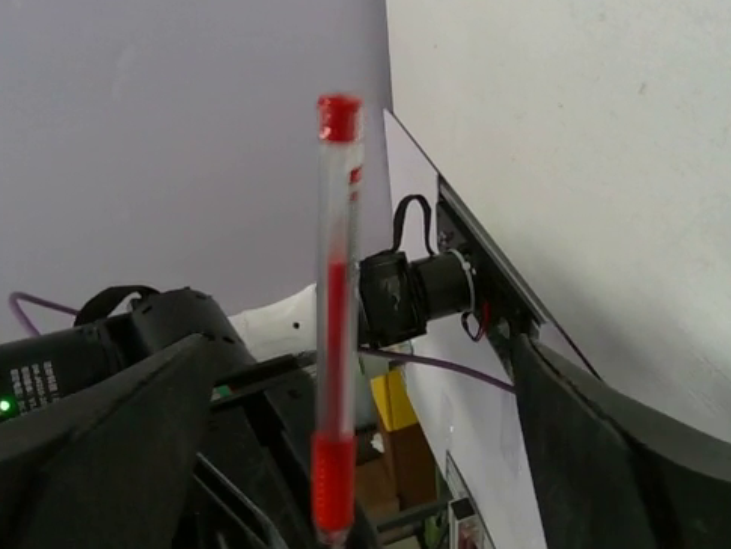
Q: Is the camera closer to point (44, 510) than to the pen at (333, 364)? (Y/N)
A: Y
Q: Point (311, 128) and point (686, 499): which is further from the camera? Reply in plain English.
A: That's point (311, 128).
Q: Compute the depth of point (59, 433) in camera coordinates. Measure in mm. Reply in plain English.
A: About 84 mm from the camera.
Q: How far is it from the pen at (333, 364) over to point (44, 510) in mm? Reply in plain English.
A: roughly 88 mm
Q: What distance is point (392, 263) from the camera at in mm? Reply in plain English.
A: It's 546 mm away.
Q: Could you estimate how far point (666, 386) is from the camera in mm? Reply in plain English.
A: The camera is 332 mm from point (666, 386).
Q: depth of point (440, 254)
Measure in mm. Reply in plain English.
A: I'd estimate 582 mm.
